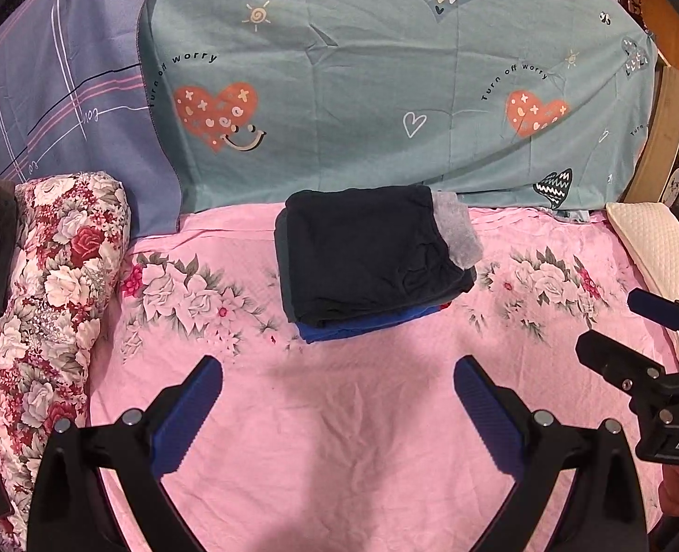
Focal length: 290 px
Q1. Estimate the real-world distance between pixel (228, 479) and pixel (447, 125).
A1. 60.8 cm

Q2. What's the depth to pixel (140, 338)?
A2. 34.1 cm

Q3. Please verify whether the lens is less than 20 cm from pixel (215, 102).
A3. No

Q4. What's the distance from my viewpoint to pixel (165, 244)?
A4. 44.7 cm

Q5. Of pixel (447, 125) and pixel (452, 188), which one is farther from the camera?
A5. Pixel (452, 188)

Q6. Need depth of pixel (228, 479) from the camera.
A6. 23.1 cm

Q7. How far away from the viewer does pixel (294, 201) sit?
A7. 35.3 cm

